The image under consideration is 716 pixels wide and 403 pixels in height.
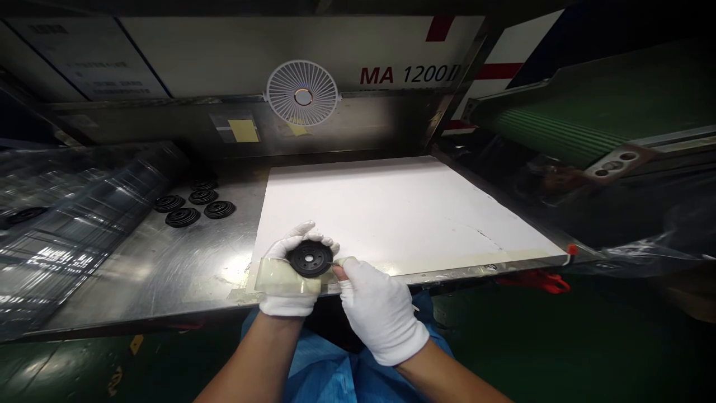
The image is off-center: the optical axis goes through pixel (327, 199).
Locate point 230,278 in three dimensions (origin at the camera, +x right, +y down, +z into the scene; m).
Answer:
(-0.162, 0.175, 0.292)

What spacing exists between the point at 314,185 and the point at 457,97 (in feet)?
1.77

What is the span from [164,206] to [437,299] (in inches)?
47.75

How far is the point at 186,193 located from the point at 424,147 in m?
0.81

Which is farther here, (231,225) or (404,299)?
(231,225)

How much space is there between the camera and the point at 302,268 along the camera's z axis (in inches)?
9.52

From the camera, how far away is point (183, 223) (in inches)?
15.01

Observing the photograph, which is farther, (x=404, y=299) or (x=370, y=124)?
(x=370, y=124)

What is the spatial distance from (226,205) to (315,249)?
273 millimetres

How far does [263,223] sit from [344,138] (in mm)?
467

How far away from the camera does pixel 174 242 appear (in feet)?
1.15

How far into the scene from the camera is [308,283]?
21.9 centimetres

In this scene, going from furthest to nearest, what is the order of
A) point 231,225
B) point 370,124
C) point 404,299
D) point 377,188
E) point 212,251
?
1. point 370,124
2. point 377,188
3. point 231,225
4. point 212,251
5. point 404,299

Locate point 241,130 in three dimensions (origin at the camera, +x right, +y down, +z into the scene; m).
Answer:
(-0.263, -0.275, 0.533)

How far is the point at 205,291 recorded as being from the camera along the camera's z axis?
10.94 inches

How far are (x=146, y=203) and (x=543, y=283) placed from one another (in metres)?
0.89

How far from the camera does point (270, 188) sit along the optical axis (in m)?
0.48

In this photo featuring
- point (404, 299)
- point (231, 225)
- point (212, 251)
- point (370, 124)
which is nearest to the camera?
point (404, 299)

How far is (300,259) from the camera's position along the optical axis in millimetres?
252

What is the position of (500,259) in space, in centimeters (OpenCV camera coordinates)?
(30.7, 14.1, 31.1)

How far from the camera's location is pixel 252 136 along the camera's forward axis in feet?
1.79

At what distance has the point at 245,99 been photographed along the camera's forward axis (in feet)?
1.61
